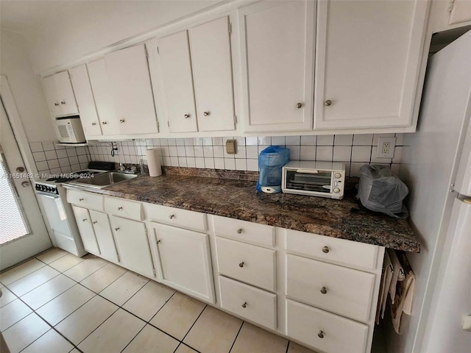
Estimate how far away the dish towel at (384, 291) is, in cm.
94.6
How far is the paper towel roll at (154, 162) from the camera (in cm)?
208.6
